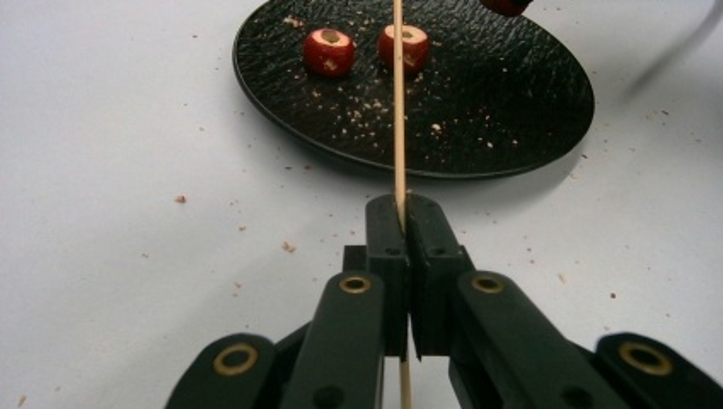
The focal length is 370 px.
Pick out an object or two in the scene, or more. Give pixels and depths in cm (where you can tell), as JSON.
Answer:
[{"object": "plate", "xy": [512, 94], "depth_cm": 22.2}, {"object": "thin wooden skewer", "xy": [398, 103]}]

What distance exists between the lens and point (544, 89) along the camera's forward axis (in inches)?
8.72

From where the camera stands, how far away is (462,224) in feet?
0.56

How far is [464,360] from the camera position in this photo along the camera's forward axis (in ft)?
0.23

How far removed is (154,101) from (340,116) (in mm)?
105

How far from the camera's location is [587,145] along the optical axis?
216mm

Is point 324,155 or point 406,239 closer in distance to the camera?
point 406,239

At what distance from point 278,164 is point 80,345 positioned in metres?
0.10

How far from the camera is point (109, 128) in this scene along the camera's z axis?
188mm

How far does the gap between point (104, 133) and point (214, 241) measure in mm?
91

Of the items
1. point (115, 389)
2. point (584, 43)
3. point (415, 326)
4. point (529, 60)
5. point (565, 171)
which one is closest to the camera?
point (415, 326)

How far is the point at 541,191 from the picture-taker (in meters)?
0.19

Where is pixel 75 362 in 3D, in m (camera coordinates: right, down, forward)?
(-0.093, 0.051, 0.120)

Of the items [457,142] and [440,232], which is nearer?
[440,232]

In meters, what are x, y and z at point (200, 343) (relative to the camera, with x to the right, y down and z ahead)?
(-0.056, 0.048, 0.127)

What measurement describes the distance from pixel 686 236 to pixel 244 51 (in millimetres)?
245

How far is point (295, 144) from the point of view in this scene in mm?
193

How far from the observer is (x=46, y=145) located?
0.579ft
